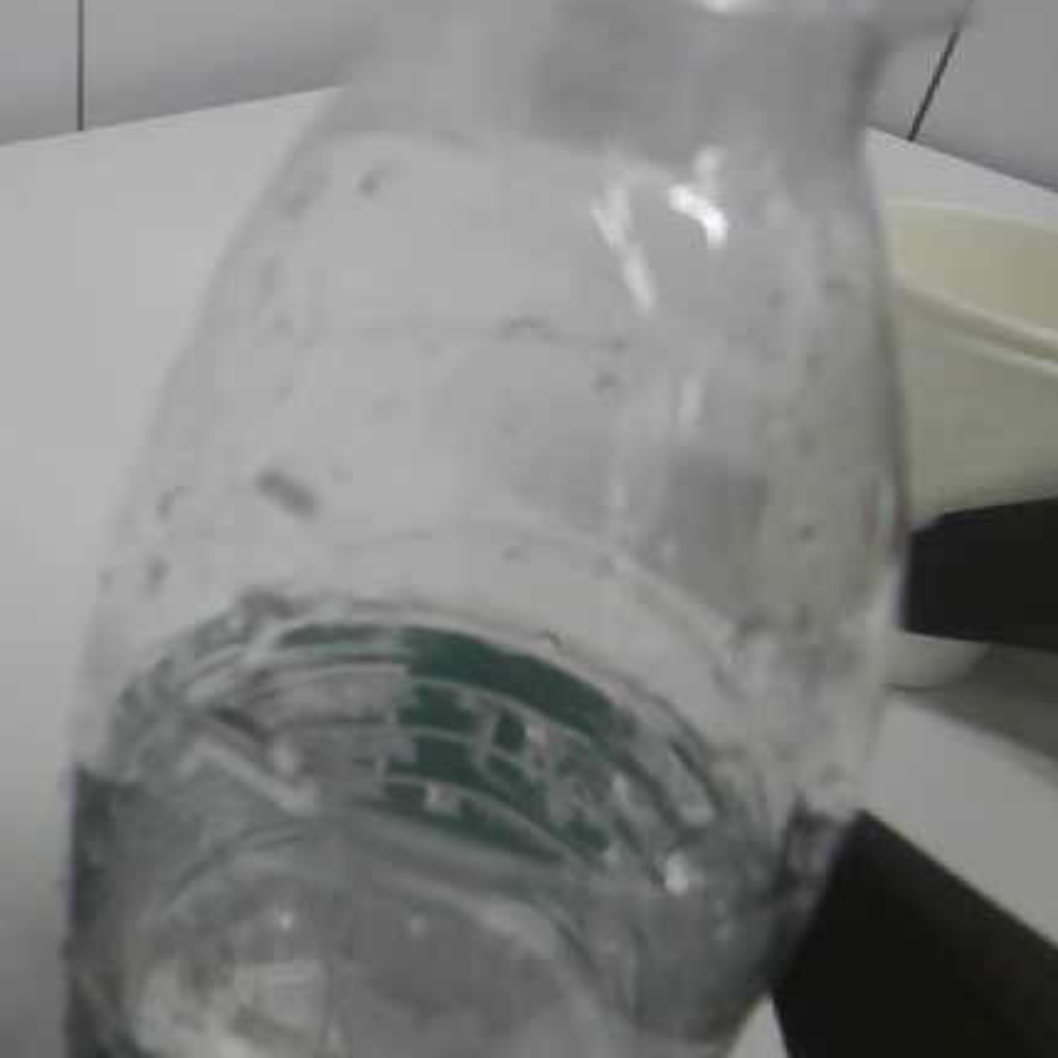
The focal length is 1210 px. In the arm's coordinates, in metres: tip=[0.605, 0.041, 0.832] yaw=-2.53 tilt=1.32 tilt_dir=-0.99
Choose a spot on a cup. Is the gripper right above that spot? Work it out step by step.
Cup: at (1019, 368)
Going straight down, the gripper lands: below the image
Offset right in the image ≈ 0.119 m
Offset up in the image ≈ 0.119 m
Image right, in the arm's axes = (cos(yaw), sin(yaw)) = (cos(-2.53), sin(-2.53)) = (-0.819, -0.574)
Image up, in the arm's axes = (-sin(yaw), cos(yaw)) = (0.574, -0.819)
Move = offset right × image right + offset up × image up = 0.119 × (-0.819, -0.574) + 0.119 × (0.574, -0.819) = (-0.029, -0.166) m
Goal = tip + move = (0.605, 0.041) + (-0.029, -0.166) = (0.576, -0.125) m
Length of the move = √((-0.029)² + (-0.166)²) = 0.169 m
Lined up (within 0.02 m)? 0.169 ≥ 0.02, so no
